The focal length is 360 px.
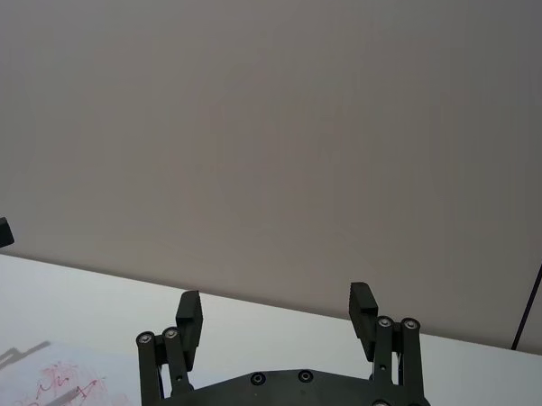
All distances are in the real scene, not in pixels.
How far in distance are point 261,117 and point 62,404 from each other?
1.089ft

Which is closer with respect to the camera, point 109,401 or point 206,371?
point 109,401

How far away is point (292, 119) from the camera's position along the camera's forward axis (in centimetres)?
36.9

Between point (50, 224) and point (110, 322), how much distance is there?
0.599 ft

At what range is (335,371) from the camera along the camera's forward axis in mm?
362

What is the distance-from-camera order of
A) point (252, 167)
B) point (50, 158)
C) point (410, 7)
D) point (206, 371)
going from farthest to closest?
point (50, 158) → point (252, 167) → point (206, 371) → point (410, 7)

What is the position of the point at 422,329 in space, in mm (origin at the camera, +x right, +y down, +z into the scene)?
(183, 152, 424)

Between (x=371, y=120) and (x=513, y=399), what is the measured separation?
0.307 m

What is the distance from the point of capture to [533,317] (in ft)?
1.278

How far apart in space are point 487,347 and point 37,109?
600mm

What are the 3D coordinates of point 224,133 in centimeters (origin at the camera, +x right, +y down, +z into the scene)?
(-5.2, -7.6, 39.1)

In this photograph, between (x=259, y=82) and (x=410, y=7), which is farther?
(x=259, y=82)

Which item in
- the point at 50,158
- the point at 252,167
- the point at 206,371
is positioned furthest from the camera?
the point at 50,158

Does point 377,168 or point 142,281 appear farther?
point 142,281

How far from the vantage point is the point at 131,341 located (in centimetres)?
38.2

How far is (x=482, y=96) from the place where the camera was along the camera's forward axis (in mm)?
324

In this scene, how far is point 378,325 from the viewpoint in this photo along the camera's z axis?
14.5 cm

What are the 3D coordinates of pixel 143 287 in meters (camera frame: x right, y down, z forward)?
(-0.169, 0.112, 0.466)

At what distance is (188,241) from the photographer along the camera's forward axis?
1.475ft

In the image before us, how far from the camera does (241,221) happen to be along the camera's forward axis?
0.424 metres

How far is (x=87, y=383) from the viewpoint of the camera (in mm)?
333

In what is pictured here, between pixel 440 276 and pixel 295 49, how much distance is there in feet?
0.951

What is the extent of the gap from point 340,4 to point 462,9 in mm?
102
